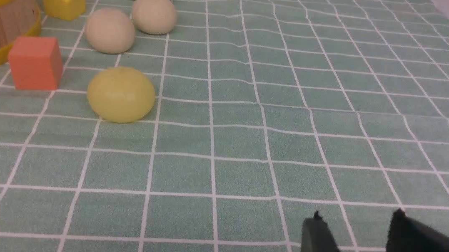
Prompt: If I'm looking through this camera, how far away is the pale yellow rounded bun near (121, 95) in centimetres? No need to be exact.
Response: 31

Prompt: Quick check: how far is the orange foam cube near (35, 63) from the pale yellow rounded bun near (121, 95) in centimetres? No need to be exact.
Response: 9

Prompt: What is the depth value of the orange foam cube near (35, 63) in centimetres? No need to be exact.
Response: 33

Prompt: Could a parallel gripper set to 8.9 centimeters close around the orange foam cube near (35, 63)? True or false?
Response: true

